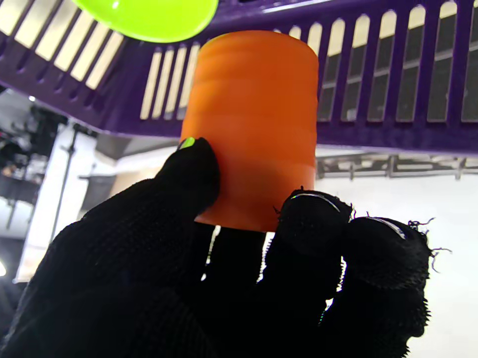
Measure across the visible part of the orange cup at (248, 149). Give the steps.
Actual size ≈ 9.0 cm
Endpoints: (246, 230), (252, 31)
Size in the image = √((252 - 246)² + (230 - 31)²) = 199 px
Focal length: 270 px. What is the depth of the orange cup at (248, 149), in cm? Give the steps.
Depth = focal length × actual size / size in the image = 270 × 9.0 / 199 = 12.2 cm
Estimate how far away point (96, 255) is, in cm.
6.2
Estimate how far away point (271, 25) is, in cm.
28.8
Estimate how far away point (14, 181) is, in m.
3.150
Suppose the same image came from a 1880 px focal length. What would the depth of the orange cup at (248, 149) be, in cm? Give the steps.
Depth = focal length × actual size / size in the image = 1880 × 9.0 / 199 = 85.0 cm
